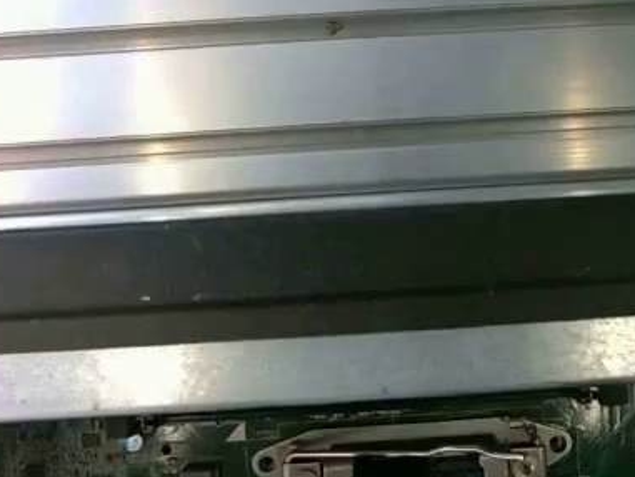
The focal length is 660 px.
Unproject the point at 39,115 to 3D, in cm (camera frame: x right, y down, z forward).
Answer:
(-10.2, -4.5, 24.6)

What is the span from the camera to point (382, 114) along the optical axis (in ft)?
0.806

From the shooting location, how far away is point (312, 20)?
24.6 centimetres

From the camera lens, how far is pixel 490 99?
0.245m

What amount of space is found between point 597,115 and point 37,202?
8.32 inches

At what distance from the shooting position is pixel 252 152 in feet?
0.811

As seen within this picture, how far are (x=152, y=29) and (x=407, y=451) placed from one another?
0.569ft

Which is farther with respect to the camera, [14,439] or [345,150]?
[345,150]

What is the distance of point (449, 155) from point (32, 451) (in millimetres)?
175

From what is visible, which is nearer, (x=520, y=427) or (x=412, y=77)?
(x=520, y=427)

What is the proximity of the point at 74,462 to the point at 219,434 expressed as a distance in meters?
0.047

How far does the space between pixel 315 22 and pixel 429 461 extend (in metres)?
0.160

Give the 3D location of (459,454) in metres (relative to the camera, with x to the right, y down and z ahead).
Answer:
(0.045, 0.068, 0.206)

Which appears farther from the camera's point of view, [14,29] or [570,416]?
[14,29]

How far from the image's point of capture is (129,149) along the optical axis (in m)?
0.247

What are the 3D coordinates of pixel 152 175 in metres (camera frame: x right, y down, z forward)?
(-0.061, -0.023, 0.247)

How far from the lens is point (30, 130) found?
0.807ft

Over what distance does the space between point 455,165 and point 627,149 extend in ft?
0.215

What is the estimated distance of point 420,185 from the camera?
0.246m

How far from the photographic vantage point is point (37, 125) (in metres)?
0.246

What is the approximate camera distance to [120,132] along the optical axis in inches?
9.69
